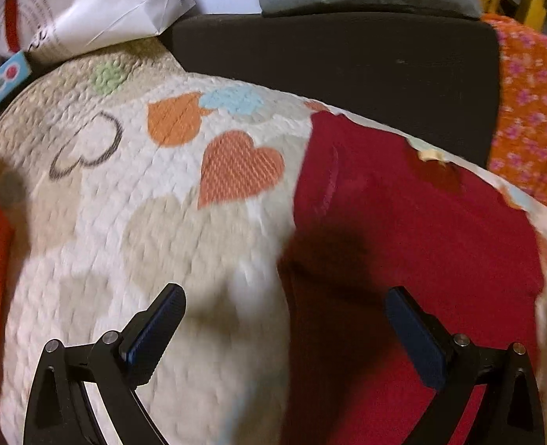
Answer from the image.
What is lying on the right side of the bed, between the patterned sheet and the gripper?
A dark red garment
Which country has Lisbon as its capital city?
Portugal
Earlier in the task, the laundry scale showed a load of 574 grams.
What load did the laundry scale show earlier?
574 grams
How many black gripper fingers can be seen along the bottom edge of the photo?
There are two black gripper fingers.
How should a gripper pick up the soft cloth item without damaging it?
Pinch a fold of the fabric gently and lift it slowly so it doesn't snag or stretch.
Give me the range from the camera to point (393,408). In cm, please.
Around 12.9 cm.
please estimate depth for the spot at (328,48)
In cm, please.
Around 28.8 cm.
